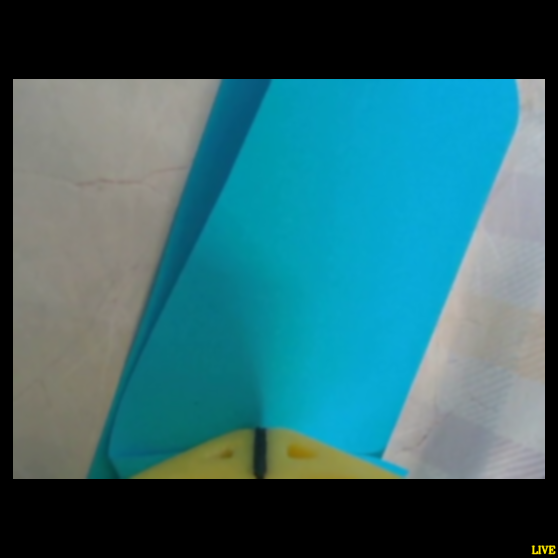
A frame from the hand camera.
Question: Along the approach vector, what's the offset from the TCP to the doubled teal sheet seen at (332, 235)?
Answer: 0.8 in

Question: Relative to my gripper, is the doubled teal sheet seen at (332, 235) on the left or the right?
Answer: Right

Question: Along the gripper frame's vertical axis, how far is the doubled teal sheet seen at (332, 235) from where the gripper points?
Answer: Up: 1.6 in

